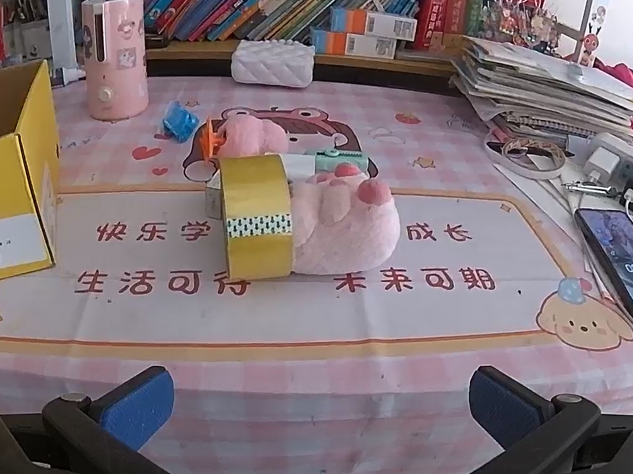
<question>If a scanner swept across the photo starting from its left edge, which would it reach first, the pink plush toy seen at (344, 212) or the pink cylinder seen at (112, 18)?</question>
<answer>the pink cylinder</answer>
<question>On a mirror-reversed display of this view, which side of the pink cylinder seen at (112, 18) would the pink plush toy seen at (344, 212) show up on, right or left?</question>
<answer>left</answer>
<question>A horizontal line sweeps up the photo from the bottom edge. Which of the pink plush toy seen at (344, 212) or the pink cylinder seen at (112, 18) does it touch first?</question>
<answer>the pink plush toy</answer>
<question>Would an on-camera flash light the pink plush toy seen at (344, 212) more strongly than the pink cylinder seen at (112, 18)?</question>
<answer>yes</answer>
